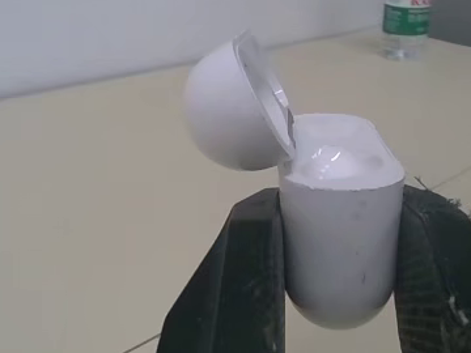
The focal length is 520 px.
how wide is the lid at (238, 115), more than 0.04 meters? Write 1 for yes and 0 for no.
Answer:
0
